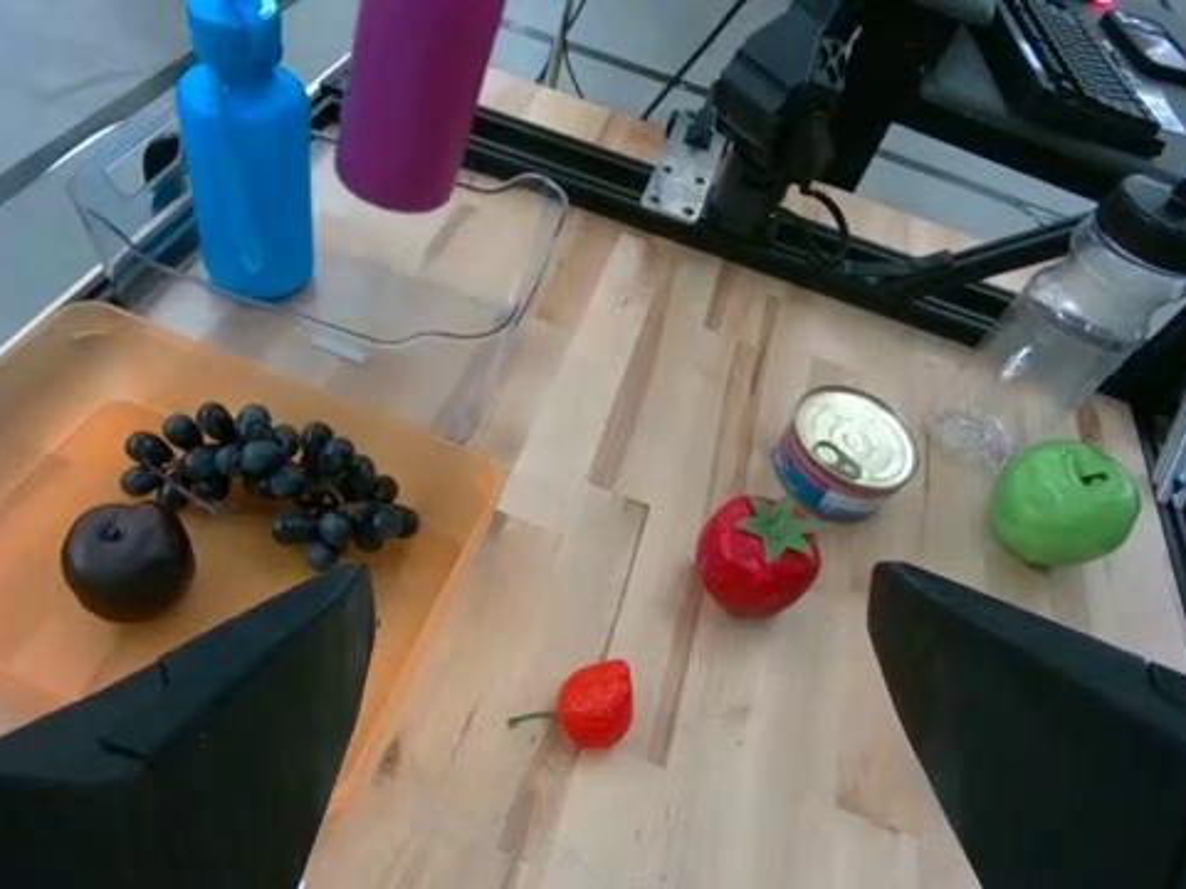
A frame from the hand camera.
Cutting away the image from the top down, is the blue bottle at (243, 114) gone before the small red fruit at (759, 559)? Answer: Yes.
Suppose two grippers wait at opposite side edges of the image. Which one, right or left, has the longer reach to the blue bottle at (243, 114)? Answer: Right.
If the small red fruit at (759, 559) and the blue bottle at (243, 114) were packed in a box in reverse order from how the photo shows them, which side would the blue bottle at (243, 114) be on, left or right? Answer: Right.
